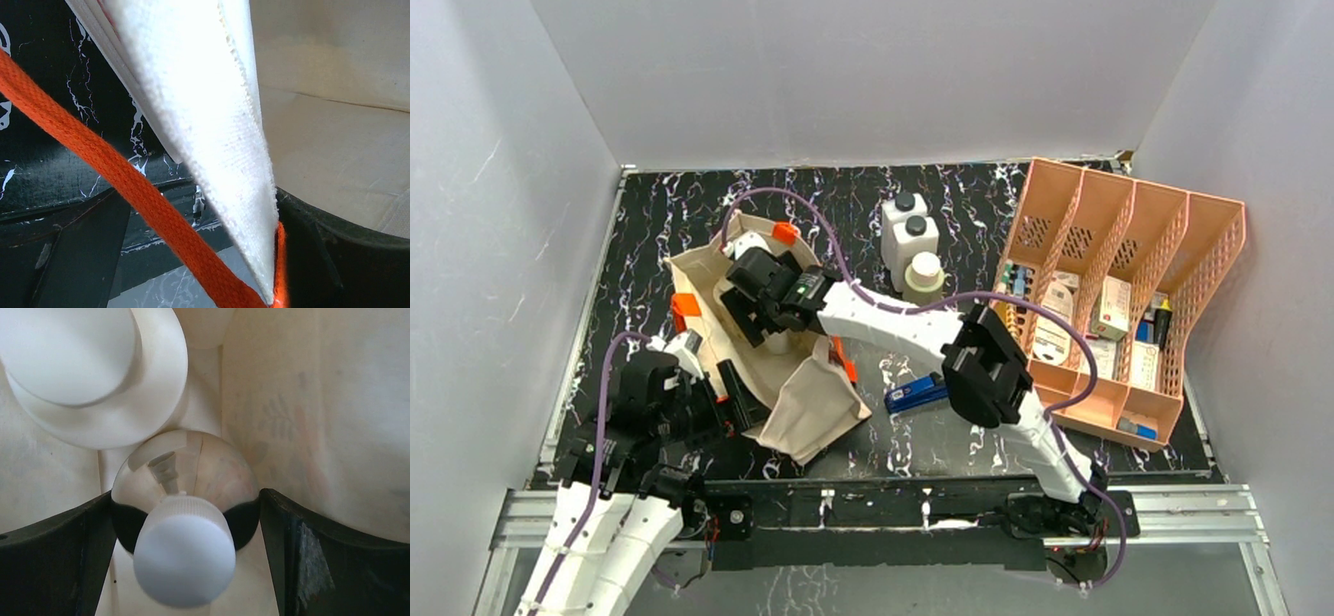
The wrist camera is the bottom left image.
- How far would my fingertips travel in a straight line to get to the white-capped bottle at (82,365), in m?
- About 0.093 meters straight-line.
